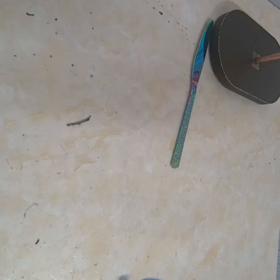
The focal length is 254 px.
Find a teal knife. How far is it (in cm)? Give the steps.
Location: (190, 95)
Opposite edges: (172, 167), (208, 22)
Span in the image = √((208 − 172)² + (167 − 22)²) = 149 px
Real span ≈ 21.8 cm
Depth = focal length × real span ÷ span in the image = 254 × 21.8 ÷ 149 = 37.2 cm
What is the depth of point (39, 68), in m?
0.250
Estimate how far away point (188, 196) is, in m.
0.397
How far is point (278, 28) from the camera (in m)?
0.534
